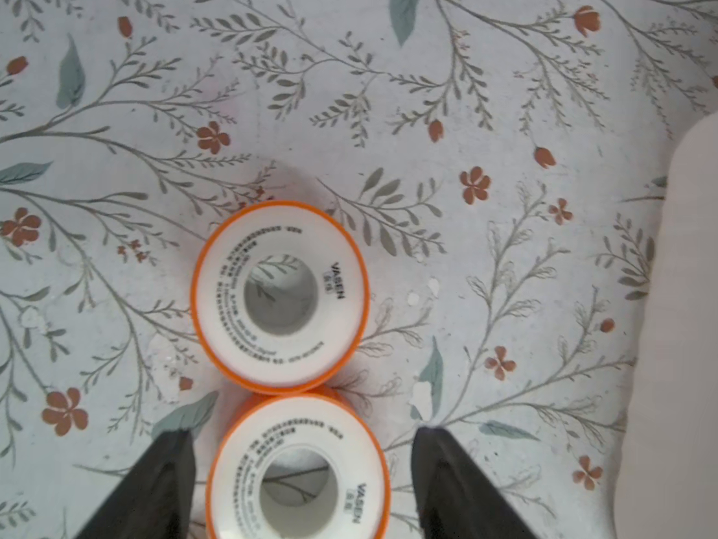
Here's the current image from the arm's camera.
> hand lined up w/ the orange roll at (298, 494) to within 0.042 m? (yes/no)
No.
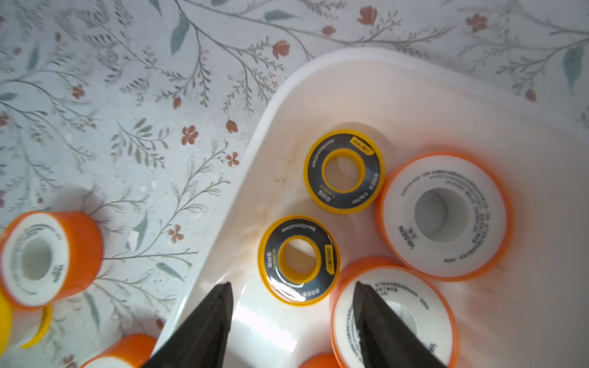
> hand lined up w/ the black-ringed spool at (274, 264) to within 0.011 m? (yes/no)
No.
